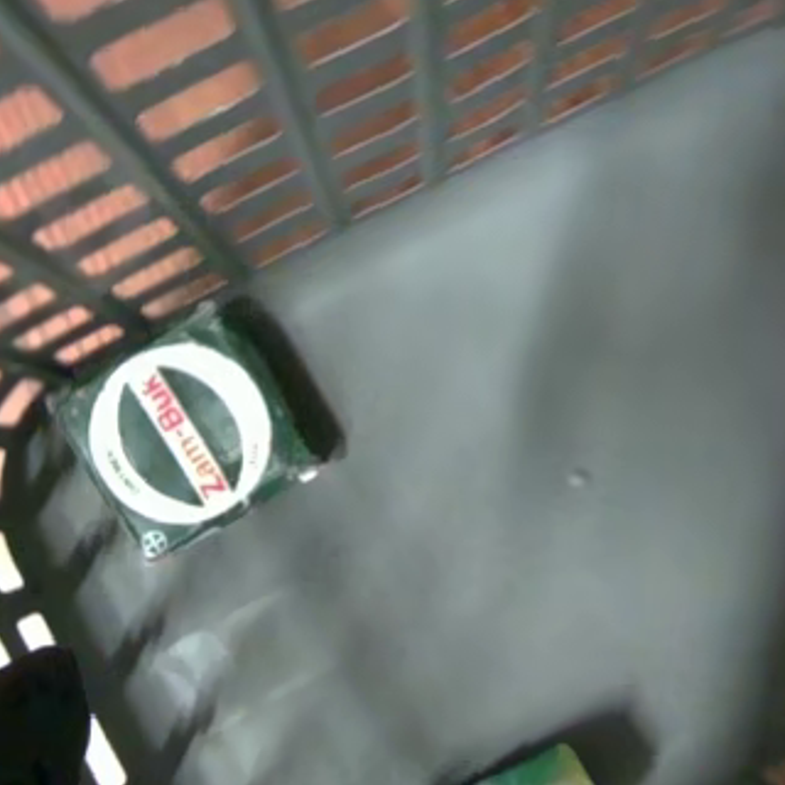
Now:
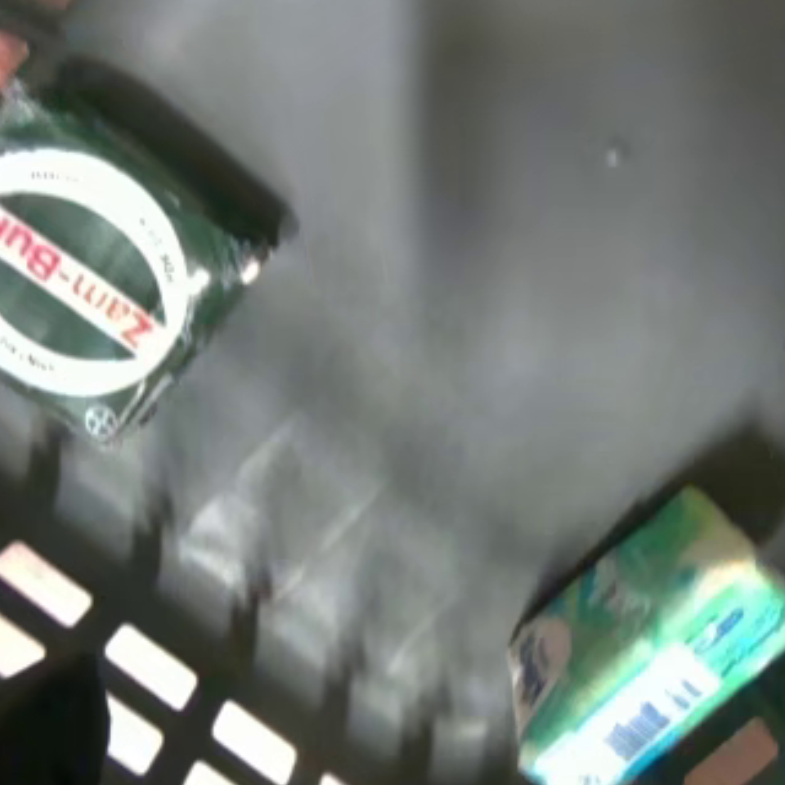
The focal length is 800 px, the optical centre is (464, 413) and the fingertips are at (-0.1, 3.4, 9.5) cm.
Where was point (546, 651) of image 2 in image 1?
out of view
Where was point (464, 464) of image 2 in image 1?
[401, 667]
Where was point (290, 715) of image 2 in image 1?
out of view
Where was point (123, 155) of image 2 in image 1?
[256, 370]
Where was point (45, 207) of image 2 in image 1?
[189, 384]
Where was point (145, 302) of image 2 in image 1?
[227, 470]
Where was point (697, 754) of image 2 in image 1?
out of view
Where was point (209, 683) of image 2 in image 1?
out of view
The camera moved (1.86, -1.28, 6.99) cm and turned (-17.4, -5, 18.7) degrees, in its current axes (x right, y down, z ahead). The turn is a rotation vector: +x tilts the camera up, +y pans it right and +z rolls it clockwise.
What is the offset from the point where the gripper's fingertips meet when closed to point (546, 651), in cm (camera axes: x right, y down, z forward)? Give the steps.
In image 1: out of view, so can't triangulate
Depth by eye ≈ 21.6 cm
Right of the camera = (x - centre x) * depth / focal length = (546 - 464) * 21.6 / 800 = 2.2 cm
Down from the camera = (y - centre y) * depth / focal length = (651 - 413) * 21.6 / 800 = 6.4 cm
Offset = (right, down, depth) - fingertips = (2.2, 6.4, 21.6) - (-0.1, 3.4, 9.5) = (2.3, 3.0, 12.1) cm
If I closed now, would that point be between the fingertips? no
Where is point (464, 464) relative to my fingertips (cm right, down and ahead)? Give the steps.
In image 1: (401, 667)
Lens distortion: small
With the camera's turn undone = (401, 667) rotated by (17.4, 5, -18.7) degrees = (514, 415)
Shift in x = 514 - 464 = 50 px
Pixels from centre = 514 - 464 = 50 px
Depth = (focal length * move right - pixels from centre * move ahead) / shift = (800 * 1.86 - 50 * 6.99) / 50 = (1488 - 349.5) / 50 = 1138.5 / 50 = 22.8 cm
Right of the camera = (x - centre x) * depth / focal length = (464 - 464) * 22.8 / 800 = 0.0 cm
Down from the camera = (y - centre y) * depth / focal length = (464 - 413) * 22.8 / 800 = 1.5 cm
Offset = (right, down, depth) - fingertips = (0.0, 1.5, 22.8) - (-0.1, 3.4, 9.5) = (0.1, -1.9, 13.3) cm
If I closed now, would that point be between the fingertips? no
